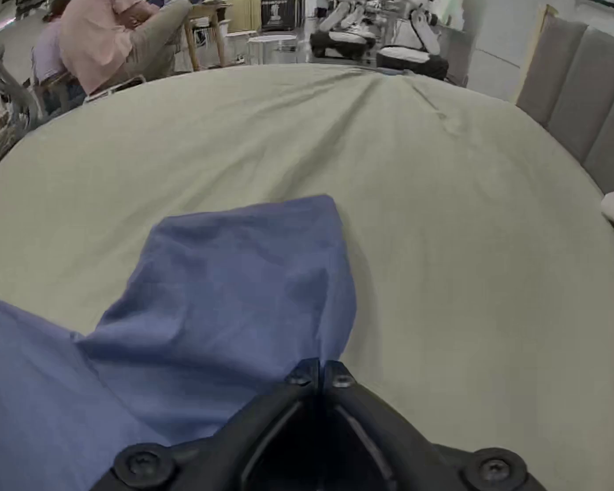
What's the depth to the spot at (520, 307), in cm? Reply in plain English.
Seen from the camera, the spot at (520, 307) lies at a depth of 13.7 cm.
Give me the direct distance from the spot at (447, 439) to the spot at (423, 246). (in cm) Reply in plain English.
The real-world distance between the spot at (447, 439) and the spot at (423, 246) is approximately 13.0 cm.
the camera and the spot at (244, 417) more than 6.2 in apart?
no
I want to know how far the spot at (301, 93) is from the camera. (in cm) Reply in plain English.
The estimated depth of the spot at (301, 93) from the camera is 35.6 cm.
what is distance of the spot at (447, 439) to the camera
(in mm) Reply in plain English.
Measured from the camera, the spot at (447, 439) is 93 mm away.
